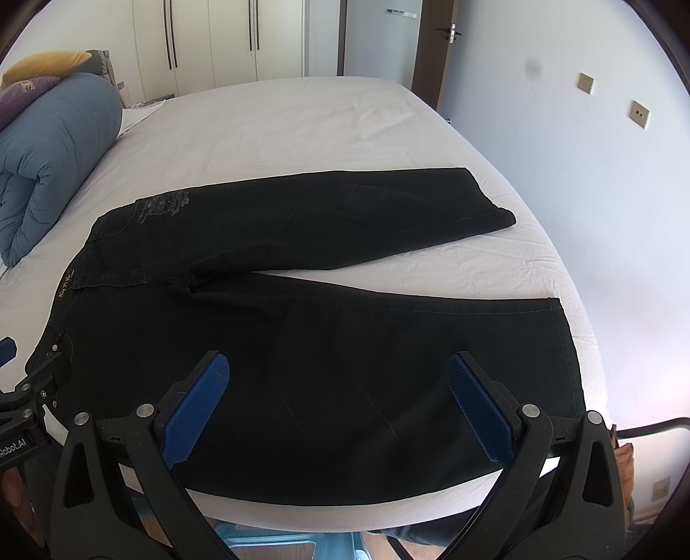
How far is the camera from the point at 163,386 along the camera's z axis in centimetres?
31.3

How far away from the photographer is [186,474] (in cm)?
24.7

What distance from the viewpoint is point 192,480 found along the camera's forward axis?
0.244 m

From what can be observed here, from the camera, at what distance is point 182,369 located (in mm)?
335

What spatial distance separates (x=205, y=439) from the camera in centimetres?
28.2

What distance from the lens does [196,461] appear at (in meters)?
0.261
